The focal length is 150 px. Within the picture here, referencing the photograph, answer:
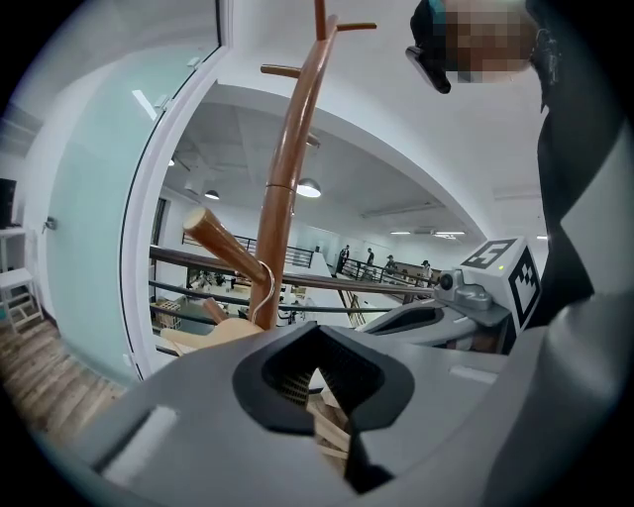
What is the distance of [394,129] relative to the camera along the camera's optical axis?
1.108 m

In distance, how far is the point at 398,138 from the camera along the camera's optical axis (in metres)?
1.120

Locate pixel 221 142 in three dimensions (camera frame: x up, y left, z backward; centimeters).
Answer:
(299.5, 260.1, -311.8)

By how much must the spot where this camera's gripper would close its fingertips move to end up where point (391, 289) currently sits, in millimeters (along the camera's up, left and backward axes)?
(-297, -678, -1148)

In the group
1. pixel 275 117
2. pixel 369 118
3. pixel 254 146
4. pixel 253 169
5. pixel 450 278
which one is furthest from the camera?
pixel 253 169

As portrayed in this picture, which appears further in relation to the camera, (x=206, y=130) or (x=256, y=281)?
(x=206, y=130)

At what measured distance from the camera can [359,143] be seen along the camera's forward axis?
114.3 cm

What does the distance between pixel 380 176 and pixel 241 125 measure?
373.5 cm

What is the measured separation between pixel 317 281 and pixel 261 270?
93.7cm

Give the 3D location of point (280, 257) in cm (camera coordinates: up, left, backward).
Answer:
(-0.6, 3.6, -14.5)

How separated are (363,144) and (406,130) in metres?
0.620

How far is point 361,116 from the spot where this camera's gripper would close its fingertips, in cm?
151.7

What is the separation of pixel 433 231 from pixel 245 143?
24.823ft

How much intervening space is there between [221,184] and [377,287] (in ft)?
22.100

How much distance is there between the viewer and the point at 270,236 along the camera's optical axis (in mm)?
138

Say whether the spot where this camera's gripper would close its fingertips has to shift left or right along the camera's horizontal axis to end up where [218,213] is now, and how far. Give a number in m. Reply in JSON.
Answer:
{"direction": "left", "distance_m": 4.218}

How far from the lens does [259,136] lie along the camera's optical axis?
2952 millimetres

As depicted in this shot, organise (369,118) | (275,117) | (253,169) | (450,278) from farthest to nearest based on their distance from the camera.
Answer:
(253,169) > (275,117) > (369,118) > (450,278)

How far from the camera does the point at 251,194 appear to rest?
5687 mm

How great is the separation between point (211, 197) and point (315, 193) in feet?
14.872

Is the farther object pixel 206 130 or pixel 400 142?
pixel 206 130

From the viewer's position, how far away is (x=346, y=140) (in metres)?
1.140

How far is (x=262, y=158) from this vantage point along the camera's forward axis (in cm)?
394.7

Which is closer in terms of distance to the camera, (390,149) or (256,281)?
(256,281)

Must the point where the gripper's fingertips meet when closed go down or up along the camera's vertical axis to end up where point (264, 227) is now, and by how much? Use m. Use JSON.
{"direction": "up", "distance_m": 0.077}

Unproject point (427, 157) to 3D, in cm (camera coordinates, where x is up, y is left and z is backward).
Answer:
(105.1, -124.0, -128.1)

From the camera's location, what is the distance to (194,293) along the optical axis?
2.620ft
